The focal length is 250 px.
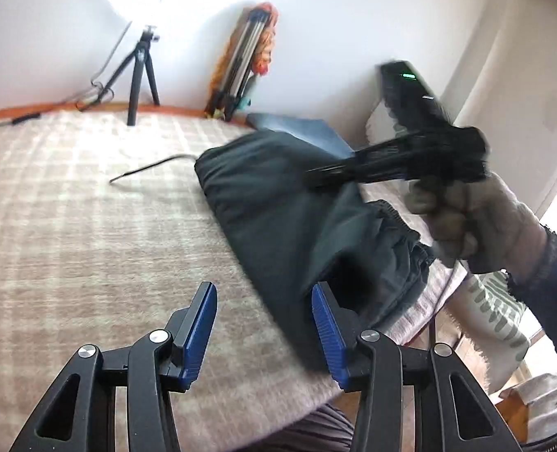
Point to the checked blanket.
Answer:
(64,212)

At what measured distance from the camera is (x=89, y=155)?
0.942ft

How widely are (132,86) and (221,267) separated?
39.1cm

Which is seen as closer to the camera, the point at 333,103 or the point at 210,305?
the point at 210,305

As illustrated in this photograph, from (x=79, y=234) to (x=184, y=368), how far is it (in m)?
0.226

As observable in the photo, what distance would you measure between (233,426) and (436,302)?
40.9 centimetres

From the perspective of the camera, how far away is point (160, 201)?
0.290m

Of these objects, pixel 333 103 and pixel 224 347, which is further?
pixel 333 103

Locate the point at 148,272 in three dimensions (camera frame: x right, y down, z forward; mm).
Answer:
(-123, 44, 216)

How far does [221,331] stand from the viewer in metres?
0.208

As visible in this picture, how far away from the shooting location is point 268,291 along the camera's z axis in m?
0.249

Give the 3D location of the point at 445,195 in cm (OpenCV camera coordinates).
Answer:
(14.6, -2.6, 18.6)

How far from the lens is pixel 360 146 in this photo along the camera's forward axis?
94.3cm

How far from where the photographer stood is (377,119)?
0.800 m

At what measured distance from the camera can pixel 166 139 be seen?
40.4cm

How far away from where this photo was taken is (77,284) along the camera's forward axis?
16.7 centimetres

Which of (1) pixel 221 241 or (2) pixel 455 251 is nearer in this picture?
(2) pixel 455 251

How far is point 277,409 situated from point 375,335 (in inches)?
6.14
